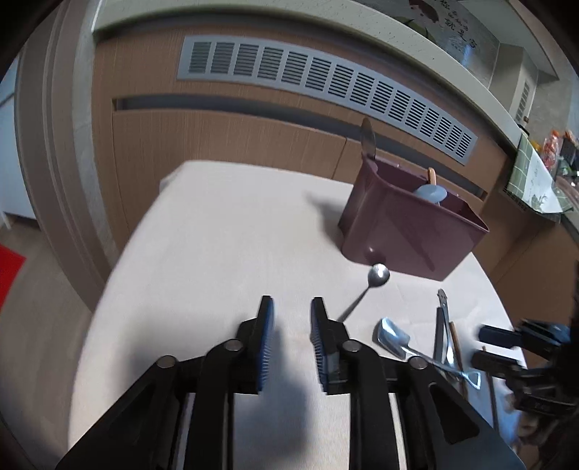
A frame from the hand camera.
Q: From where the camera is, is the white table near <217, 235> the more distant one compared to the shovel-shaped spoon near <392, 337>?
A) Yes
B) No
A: A
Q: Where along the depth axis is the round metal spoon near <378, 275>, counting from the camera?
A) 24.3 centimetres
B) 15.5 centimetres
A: A
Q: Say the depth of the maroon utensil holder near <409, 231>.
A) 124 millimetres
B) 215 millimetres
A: B
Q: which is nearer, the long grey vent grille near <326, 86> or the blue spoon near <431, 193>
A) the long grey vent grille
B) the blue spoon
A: B
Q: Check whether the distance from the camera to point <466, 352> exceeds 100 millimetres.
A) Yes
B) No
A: A
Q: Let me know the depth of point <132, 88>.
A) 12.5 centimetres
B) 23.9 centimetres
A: B
